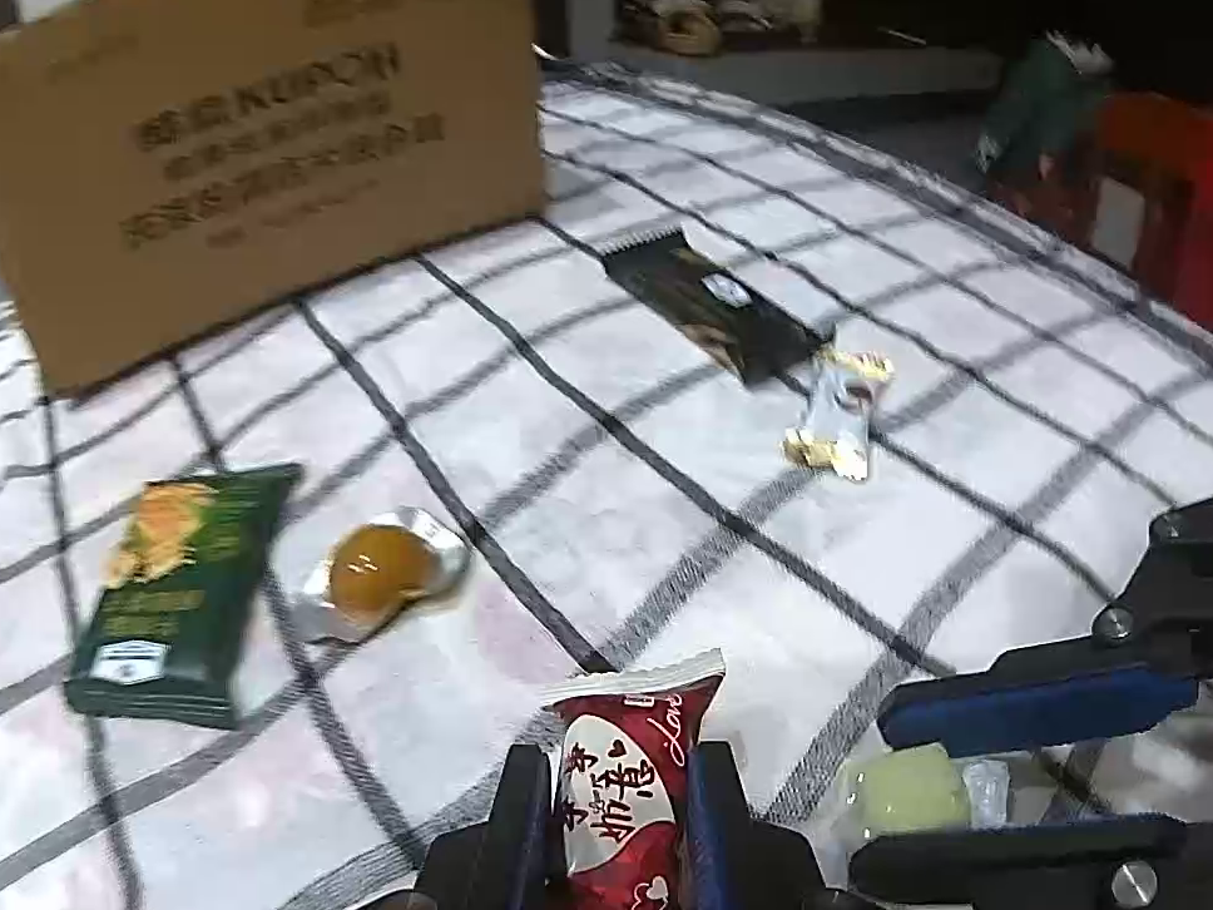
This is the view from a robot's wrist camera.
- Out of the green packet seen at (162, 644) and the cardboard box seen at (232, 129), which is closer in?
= green packet
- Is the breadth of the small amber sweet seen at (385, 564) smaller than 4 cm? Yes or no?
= Yes
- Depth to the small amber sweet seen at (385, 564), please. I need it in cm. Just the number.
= 18.0
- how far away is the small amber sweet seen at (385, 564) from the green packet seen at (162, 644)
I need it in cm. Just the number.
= 6.0
